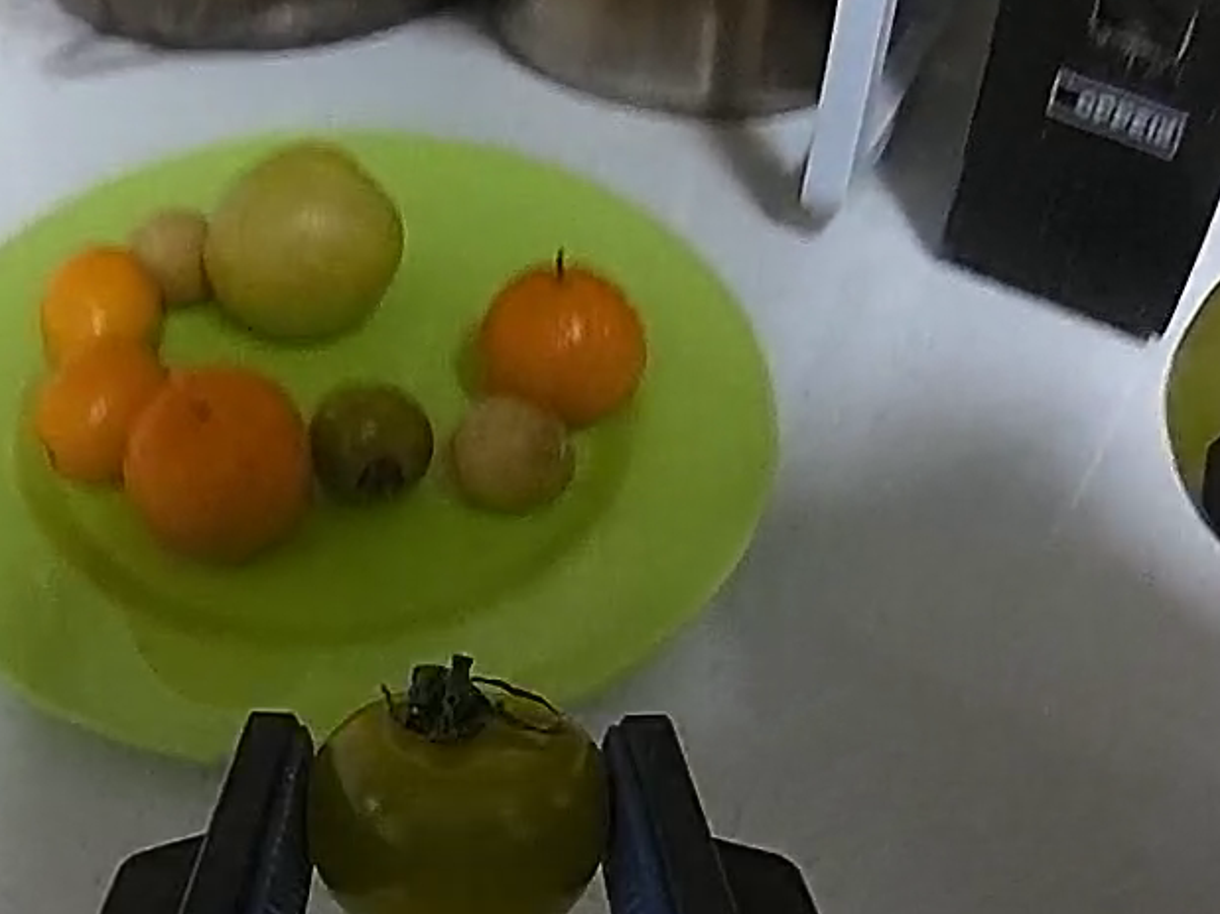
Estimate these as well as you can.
Q: Would a block dropped immediately to the image-right of the green apple crowd the space between the green apple and the black knife block @ column 1163, row 87?
[A] yes
[B] no
A: A
Q: If you crop this photo from the bottom edge upward, is the green apple the last of the two to be cut away, compared with the small green tomato @ column 460, row 820?
[A] yes
[B] no
A: A
Q: In a right-to-left scan of the image, is the green apple met after or before the midpoint?
[A] after
[B] before
A: A
Q: With x increasing to the right across the image, is the x-coordinate of the small green tomato @ column 460, row 820 less than that of the black knife block @ column 1163, row 87?
[A] no
[B] yes
A: B
Q: Scanning this photo from bottom to top, which do you reach first, the black knife block @ column 1163, row 87 or the green apple?
[A] the green apple
[B] the black knife block
A: A
